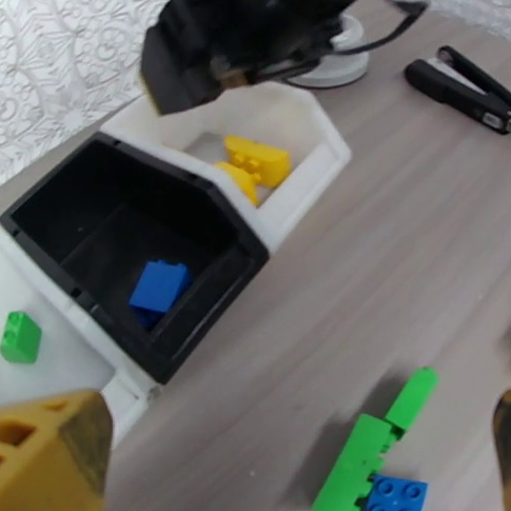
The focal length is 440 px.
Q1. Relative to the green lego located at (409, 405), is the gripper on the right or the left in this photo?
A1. Left.

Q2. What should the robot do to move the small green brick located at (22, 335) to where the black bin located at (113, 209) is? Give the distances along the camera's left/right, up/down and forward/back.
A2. Right: 4.2 cm / up: 9.7 cm / forward: 10.6 cm.

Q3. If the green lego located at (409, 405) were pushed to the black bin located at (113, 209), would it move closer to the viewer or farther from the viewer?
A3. Farther.

